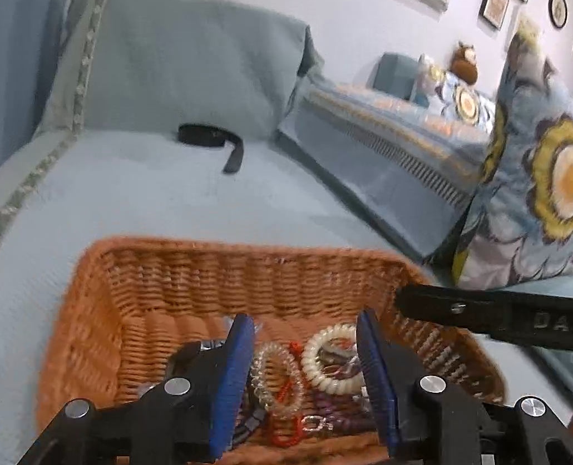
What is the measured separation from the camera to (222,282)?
0.282 metres

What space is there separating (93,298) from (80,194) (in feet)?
1.083

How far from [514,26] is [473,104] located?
2.937ft

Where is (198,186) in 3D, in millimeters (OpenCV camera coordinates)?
(-153, -79, 576)

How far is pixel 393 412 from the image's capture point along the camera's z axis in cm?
6.6

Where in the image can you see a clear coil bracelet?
(276, 376)

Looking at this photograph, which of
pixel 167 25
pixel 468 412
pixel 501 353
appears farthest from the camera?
pixel 167 25

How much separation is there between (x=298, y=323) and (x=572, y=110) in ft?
1.569

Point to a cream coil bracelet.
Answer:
[332, 365]

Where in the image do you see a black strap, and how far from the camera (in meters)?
(213, 138), 0.891 meters

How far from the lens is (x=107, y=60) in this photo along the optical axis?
31.77 inches

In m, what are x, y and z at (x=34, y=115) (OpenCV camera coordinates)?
(-0.761, -0.350, 0.778)

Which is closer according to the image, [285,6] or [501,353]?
[501,353]

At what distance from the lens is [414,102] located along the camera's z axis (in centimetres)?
117.9

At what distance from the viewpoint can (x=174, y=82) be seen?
2.968ft

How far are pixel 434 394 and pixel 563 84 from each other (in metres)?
0.521

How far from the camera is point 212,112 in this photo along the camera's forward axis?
972mm

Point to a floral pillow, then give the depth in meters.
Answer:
(541, 197), 0.363 meters

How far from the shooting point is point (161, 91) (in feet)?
2.943

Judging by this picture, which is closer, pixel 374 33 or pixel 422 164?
pixel 422 164

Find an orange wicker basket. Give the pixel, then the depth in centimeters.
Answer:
[151,291], 26.7 centimeters

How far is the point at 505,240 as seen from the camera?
1.278 feet
